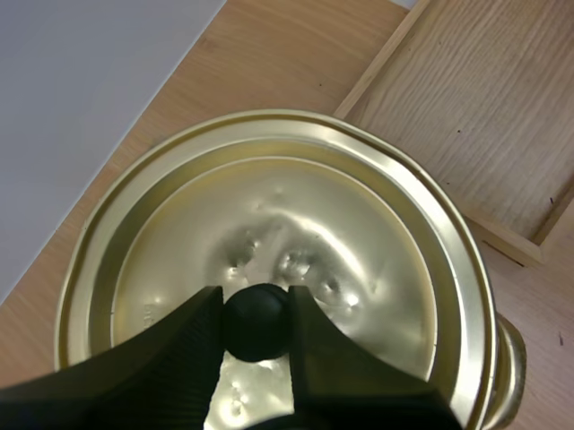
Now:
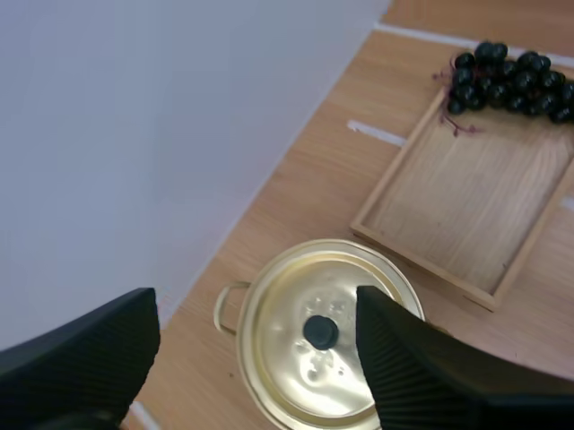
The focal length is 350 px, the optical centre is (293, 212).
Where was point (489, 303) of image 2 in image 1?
[531, 256]
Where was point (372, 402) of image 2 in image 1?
hidden
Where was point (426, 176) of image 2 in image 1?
[445, 55]
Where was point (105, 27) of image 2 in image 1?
out of view
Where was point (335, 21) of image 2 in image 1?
out of view
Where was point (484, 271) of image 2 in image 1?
[522, 208]
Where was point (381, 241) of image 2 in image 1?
hidden
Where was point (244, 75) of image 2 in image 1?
out of view
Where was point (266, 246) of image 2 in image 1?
hidden
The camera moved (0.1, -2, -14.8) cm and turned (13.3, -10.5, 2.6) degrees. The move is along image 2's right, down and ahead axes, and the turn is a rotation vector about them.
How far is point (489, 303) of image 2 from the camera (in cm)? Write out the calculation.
Match in image 1: (531, 256)
Lens distortion: small
With the camera's turn undone = (531, 256) rotated by (-13.3, 10.5, -2.6) degrees = (664, 343)
Parallax in x = 664 − 489 = 175 px
Pixels from centre = 664 − 293 = 371 px
Depth = (focal length × move right − pixels from centre × move ahead) / parallax = (350 × 0.1 − 371 × (-14.8)) / 175 = (35 − (-5490.8)) / 175 = 5525.8 / 175 = 31.6 cm
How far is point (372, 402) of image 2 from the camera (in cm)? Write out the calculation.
Match in image 1: hidden, so can't triangulate
Depth ≈ 27.7 cm
